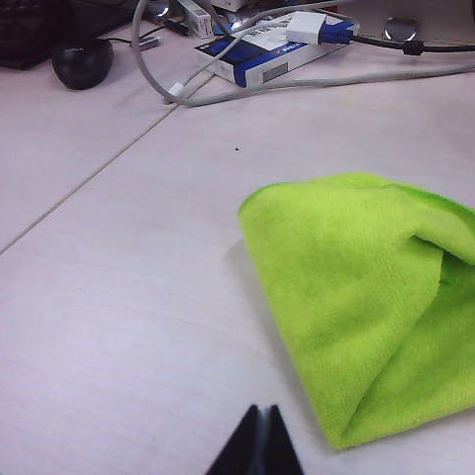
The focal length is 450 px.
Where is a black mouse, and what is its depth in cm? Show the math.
Location: (82, 63)
Endpoints: (80, 42), (87, 88)
Size in pixels = sqrt((87 - 80)^2 + (88 - 42)^2) = 47 px
Real size ≈ 5.5 cm
Depth = focal length * real size / size in pixels = 450 * 5.5 / 47 = 52.7 cm
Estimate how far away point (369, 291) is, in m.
0.213
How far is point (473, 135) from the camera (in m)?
0.418
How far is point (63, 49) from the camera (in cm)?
50.8
